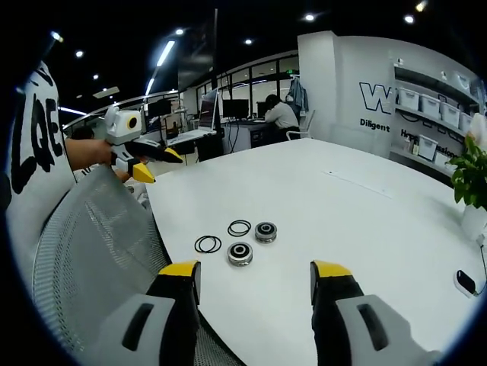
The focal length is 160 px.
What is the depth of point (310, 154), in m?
0.80
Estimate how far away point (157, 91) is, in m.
3.98
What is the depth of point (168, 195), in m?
0.46
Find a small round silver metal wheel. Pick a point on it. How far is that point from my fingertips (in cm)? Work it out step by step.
Where the fingertips would meet: at (255, 261), depth ≈ 12.5 cm
Small round silver metal wheel: at (239, 252), depth ≈ 24.8 cm
Forward = object depth - fingertip depth = 24.8 - 12.5 = 12.3 cm
Right of the fingertips ≈ -2.3 cm
Down from the fingertips ≈ 4.4 cm
Straight-line distance = √(forward² + right² + down²) = √(12.3² + (-2.3)² + 4.4²) = 13.3 cm
